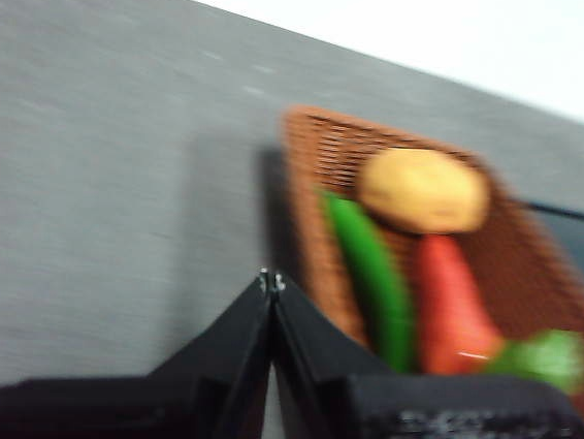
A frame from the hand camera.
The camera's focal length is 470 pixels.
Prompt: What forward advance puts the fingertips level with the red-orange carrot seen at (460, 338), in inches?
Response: 3.6

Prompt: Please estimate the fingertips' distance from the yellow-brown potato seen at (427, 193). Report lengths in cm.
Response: 23.4

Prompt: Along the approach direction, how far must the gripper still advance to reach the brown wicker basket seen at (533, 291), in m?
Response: 0.158

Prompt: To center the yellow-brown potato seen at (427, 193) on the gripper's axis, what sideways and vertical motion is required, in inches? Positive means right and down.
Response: (4.4, 1.9)

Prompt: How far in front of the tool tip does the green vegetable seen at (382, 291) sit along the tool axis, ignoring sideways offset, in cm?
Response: 12.0

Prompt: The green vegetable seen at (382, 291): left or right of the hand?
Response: right

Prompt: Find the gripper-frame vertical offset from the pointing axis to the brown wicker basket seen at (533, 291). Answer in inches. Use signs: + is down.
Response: 4.0

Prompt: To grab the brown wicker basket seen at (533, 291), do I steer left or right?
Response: right

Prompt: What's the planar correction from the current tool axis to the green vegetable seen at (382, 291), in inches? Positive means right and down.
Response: (2.5, 3.1)

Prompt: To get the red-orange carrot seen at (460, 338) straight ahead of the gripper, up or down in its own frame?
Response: down

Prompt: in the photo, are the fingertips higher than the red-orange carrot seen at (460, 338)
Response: yes

